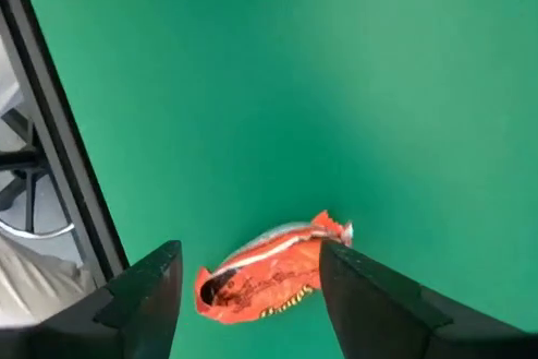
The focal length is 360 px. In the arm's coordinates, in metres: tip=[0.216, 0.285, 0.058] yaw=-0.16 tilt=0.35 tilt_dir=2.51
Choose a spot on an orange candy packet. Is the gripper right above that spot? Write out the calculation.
Orange candy packet: pixel (269, 279)
Spot straight below the gripper: (283, 211)
Gap right in the picture ≈ -0.003 m
Gap up in the picture ≈ -0.026 m
Picture right, in the arm's axes = (cos(yaw), sin(yaw)) = (cos(-0.16), sin(-0.16)) = (0.987, -0.159)
Picture up, in the arm's axes = (-sin(yaw), cos(yaw)) = (0.159, 0.987)
Move = gap right · picture right + gap up · picture up = -0.003 · (0.987, -0.159) + (-0.026) · (0.159, 0.987) = (-0.007, -0.025) m
Goal = tip + move = (0.216, 0.285) + (-0.007, -0.025) = (0.209, 0.260) m
Length of the move = √((-0.007)² + (-0.025)²) = 0.026 m
Lined up (within 0.02 m)? 0.026 ≥ 0.02, so no
